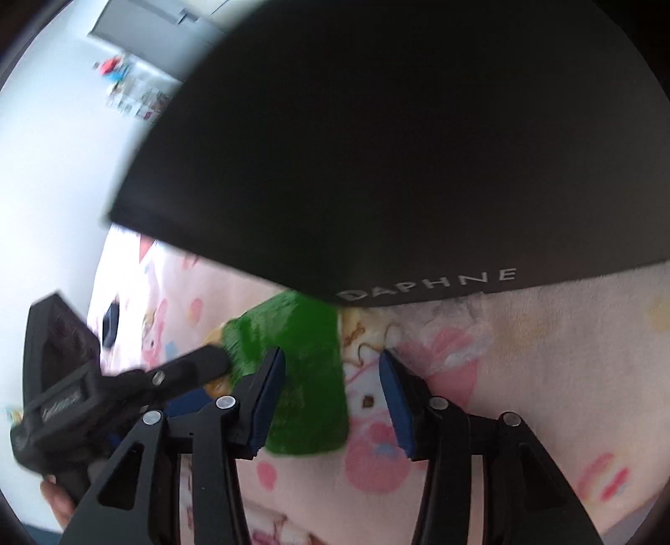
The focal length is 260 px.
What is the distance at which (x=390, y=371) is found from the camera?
3.07 inches

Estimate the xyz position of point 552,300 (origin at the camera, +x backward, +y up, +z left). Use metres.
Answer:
(-0.059, -0.004, -0.070)

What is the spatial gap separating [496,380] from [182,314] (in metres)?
0.194

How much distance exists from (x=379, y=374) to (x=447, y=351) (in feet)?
0.081

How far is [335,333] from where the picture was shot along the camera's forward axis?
99 mm

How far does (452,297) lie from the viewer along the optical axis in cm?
8.2

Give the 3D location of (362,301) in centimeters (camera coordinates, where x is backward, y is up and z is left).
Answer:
(-9.2, -0.5, -1.1)

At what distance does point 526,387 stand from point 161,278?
0.273m

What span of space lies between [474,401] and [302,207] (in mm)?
73

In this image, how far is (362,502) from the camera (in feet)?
0.233

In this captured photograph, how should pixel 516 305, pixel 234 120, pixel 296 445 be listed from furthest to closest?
pixel 296 445, pixel 516 305, pixel 234 120

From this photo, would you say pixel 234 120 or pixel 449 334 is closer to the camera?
pixel 234 120

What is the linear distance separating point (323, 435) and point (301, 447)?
11 mm

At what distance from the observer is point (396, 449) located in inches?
2.89

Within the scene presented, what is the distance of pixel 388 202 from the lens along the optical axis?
43 mm

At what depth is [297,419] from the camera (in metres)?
0.089

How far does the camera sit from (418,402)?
65mm

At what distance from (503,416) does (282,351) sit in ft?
0.261

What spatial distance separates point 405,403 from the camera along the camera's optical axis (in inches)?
2.57

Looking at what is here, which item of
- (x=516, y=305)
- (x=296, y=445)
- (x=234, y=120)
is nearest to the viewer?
(x=234, y=120)

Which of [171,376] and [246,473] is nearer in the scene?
[171,376]

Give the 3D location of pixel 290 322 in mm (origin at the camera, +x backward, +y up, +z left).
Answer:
(-100, -14, 16)
